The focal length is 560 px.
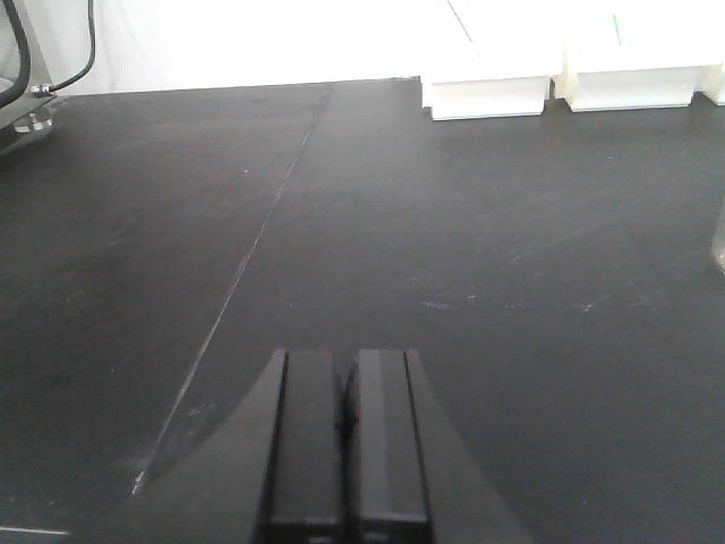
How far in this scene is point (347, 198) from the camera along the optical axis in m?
0.52

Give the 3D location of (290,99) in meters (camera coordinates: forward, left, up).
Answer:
(0.826, 0.087, 0.217)

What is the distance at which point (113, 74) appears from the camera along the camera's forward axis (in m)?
0.91

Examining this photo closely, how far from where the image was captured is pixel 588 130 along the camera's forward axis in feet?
1.95

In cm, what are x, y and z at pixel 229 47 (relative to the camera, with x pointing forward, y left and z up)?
(88.3, 18.9, 31.3)

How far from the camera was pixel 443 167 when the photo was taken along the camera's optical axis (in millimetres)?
555

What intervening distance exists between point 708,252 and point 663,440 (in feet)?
0.60

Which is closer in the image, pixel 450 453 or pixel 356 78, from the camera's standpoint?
pixel 450 453

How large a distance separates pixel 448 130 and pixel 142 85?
542 millimetres

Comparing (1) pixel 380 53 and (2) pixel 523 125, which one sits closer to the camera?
(2) pixel 523 125

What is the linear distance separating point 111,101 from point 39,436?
74.3 cm

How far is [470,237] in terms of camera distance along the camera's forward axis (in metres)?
0.43

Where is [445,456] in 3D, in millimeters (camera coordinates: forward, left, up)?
(83, -14, -31)

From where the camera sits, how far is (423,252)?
42.2cm

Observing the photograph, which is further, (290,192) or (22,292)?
(290,192)

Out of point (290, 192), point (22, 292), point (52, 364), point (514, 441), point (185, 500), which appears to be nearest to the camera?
point (185, 500)

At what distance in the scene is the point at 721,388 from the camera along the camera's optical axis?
0.28 meters

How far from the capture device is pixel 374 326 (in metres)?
0.35

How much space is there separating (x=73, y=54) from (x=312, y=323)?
30.35 inches

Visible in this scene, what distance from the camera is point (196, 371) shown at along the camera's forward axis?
334 millimetres

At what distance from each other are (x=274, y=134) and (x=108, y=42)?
0.39 meters

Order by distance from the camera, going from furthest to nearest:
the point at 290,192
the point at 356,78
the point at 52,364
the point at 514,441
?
the point at 356,78 > the point at 290,192 > the point at 52,364 > the point at 514,441

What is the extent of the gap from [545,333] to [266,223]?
0.26m
